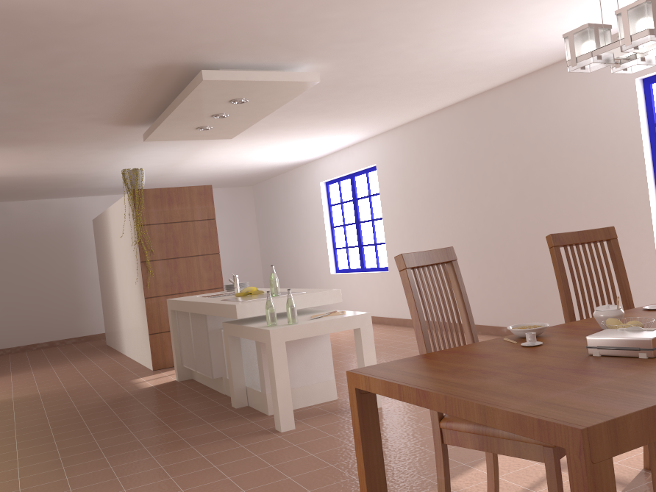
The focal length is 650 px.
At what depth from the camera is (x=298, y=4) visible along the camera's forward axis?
368 centimetres

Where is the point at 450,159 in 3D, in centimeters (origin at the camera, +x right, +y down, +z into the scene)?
(135, -96, 717)

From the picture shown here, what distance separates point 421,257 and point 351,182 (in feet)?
23.3

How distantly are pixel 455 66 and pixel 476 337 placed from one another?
352 cm

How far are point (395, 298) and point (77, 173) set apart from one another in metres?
4.55

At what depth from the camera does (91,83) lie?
4753 millimetres

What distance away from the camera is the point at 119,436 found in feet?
14.7

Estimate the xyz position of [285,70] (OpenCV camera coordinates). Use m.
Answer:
(-0.32, -1.34, 4.99)

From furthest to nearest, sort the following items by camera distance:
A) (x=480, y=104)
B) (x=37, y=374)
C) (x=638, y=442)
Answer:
1. (x=37, y=374)
2. (x=480, y=104)
3. (x=638, y=442)

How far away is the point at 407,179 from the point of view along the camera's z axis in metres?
7.98

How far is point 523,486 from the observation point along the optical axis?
2.78 m

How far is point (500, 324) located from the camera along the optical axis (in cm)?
672

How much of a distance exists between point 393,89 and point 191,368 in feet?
10.4

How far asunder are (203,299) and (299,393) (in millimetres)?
1405

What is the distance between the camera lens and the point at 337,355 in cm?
674

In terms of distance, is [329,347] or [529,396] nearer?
[529,396]

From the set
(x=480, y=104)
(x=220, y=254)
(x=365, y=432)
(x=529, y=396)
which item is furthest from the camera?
(x=220, y=254)

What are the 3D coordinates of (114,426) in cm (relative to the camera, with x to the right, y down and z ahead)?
(-155, 132, 478)

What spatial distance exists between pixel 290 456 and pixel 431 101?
14.2 feet

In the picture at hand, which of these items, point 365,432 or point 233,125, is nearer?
point 365,432

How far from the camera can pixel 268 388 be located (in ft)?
15.0

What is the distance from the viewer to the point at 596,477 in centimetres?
116

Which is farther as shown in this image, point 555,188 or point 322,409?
point 555,188
